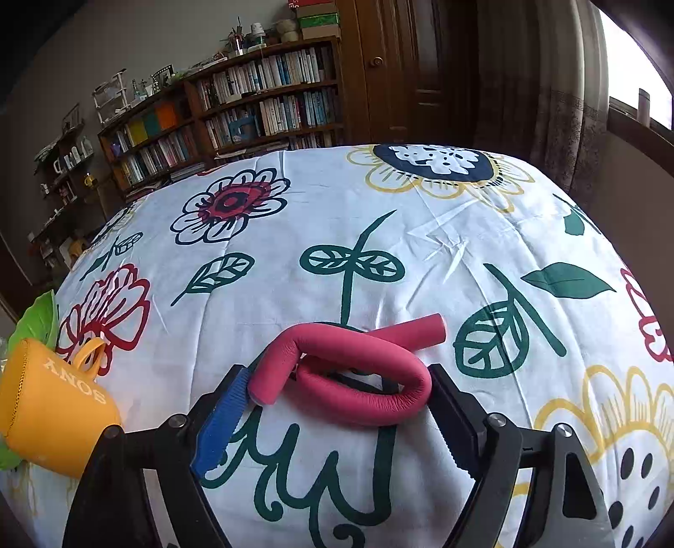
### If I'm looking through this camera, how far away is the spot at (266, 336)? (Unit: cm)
I'd say 14.1 cm.

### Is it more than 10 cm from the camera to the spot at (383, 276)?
Yes

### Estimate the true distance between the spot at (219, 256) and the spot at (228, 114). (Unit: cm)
Estimated: 140.6 cm.

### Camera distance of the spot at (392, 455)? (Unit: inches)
Looks like 3.8 in.

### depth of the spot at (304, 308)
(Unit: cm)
Its depth is about 15.0 cm.

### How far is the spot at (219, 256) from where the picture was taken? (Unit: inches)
Approximately 7.6 in.

